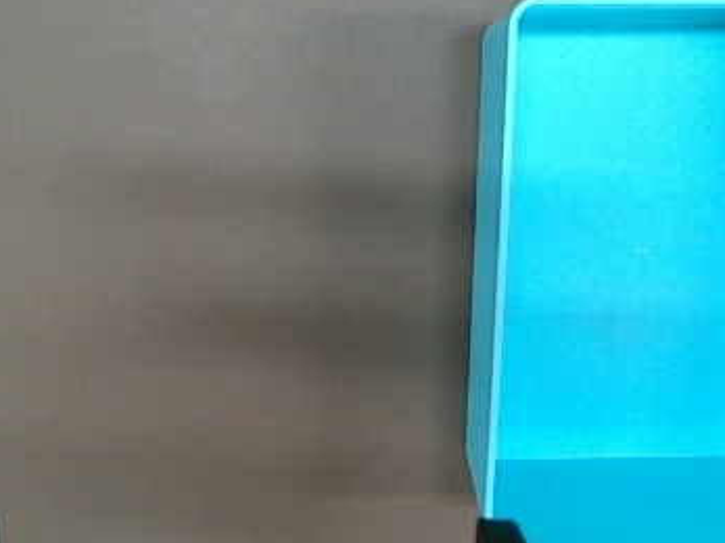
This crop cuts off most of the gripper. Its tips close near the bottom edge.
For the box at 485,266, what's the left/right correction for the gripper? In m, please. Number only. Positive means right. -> 0.13
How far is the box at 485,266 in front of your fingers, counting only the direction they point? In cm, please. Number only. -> 32
